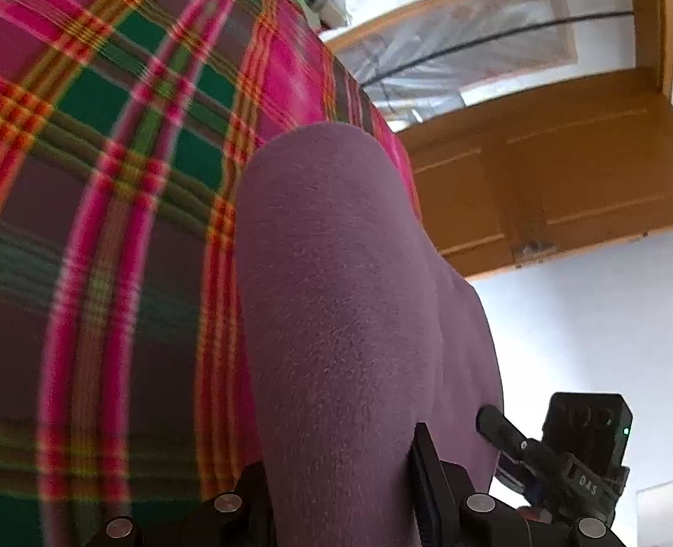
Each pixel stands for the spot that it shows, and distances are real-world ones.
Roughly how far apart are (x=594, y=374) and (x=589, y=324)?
9.02 inches

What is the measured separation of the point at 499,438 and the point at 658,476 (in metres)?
1.679

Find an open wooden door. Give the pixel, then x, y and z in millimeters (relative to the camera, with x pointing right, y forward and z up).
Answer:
(571, 179), at (1045, 1404, 472)

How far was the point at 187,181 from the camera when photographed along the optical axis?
192 mm

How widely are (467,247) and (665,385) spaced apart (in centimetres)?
112.7

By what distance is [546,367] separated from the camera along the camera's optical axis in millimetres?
1428

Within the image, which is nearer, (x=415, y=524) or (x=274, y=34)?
(x=415, y=524)

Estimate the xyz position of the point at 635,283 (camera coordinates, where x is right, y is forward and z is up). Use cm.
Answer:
(135.9, 129.3, 2.0)

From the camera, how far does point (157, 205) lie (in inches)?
6.68

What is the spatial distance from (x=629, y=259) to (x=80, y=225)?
6.224 feet

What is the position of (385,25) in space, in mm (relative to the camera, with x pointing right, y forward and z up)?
(155, 1104, 901)

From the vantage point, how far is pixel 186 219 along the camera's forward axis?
0.184 metres

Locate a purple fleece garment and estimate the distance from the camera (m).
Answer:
(336, 306), 0.092 m

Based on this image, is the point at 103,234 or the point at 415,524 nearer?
the point at 415,524

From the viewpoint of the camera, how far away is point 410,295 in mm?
110

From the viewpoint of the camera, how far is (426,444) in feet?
0.308

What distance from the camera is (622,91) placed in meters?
1.359

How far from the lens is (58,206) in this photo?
121 mm

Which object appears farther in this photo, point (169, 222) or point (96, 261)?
point (169, 222)
